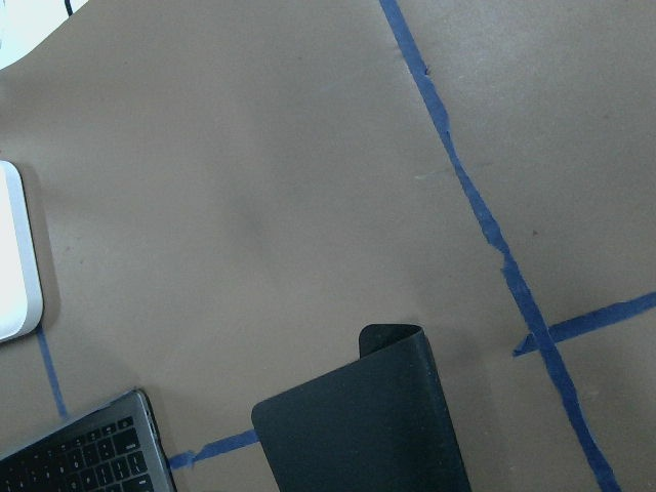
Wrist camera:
[request] Tell me which of pixel (405, 275) and pixel (29, 341) sits nearer to the lens.
[reply] pixel (405, 275)
[request] Check whether pixel (505, 401) lies at a greater depth than pixel (297, 421). (Y/N)
[reply] N.
[request] Find the depth of pixel (359, 65). Give it in millimeters. Roughly is fine. Number only.
[reply] 323
[request] Can you tell how far pixel (440, 100) is from the camera, in millimeters? Roughly is fine. Number only.
[reply] 301
